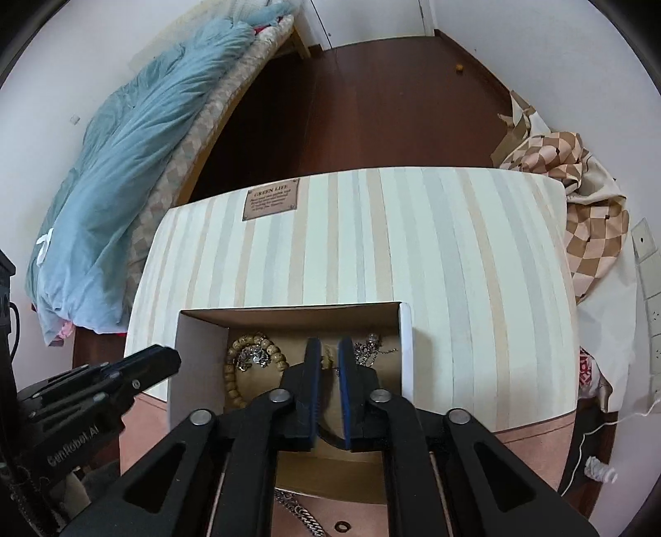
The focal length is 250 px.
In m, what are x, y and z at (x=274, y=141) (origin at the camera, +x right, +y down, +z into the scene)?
(-0.262, -0.665, 1.064)

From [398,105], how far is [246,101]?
108.3 centimetres

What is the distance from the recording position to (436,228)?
0.710 ft

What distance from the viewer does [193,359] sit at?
7.53 inches

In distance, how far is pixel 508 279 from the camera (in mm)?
180

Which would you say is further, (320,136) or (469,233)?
(320,136)

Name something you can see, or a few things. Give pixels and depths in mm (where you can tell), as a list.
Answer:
- pink tabletop (537, 445)
- small dark ring (341, 525)
- silver chain (303, 518)
- striped cloth (454, 247): 205 mm

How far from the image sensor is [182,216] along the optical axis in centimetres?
34.6

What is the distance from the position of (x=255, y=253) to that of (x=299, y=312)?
0.435 ft

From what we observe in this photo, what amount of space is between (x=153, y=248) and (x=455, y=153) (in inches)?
37.42

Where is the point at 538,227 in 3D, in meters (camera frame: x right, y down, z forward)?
(0.205, -0.052, 0.183)

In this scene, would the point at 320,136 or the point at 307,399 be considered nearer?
the point at 307,399

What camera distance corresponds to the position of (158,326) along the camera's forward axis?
285 mm

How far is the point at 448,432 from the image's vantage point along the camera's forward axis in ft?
0.20

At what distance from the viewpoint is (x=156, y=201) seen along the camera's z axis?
1.405ft

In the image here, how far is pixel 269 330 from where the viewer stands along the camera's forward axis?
223mm

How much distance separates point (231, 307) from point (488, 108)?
50.39 inches

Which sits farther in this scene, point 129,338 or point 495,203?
point 129,338
